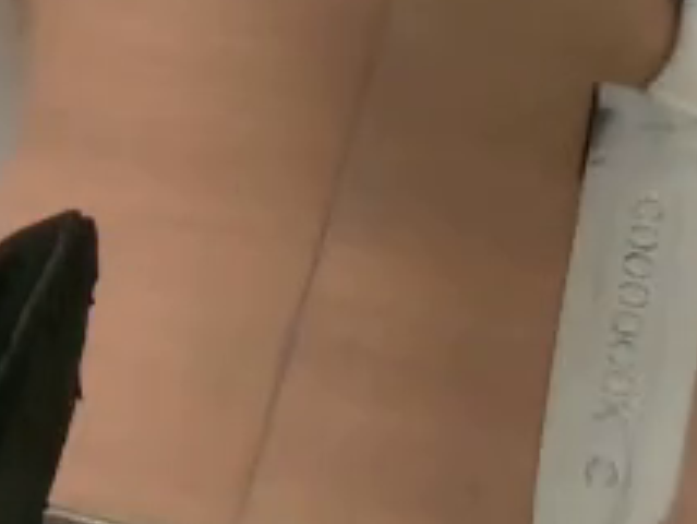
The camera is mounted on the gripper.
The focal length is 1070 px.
How far does the camera sit from pixel (x=358, y=21)? Tell me briefly. Answer: Its depth is about 35.0 cm.
Let me know the depth of pixel (x=338, y=250). Tell me briefly. Answer: The camera is 34.2 cm from pixel (x=338, y=250).
Distance between pixel (x=548, y=440) and pixel (x=626, y=63) please
Tell me briefly. Answer: About 12.6 cm apart.
depth of pixel (x=364, y=57)
Tell me briefly. Answer: Estimated at 34.8 cm.
In three-dimensional space, how far apart are pixel (x=358, y=21) and pixel (x=338, y=250)? Tell me briefly. Answer: About 7.6 cm, straight-line.
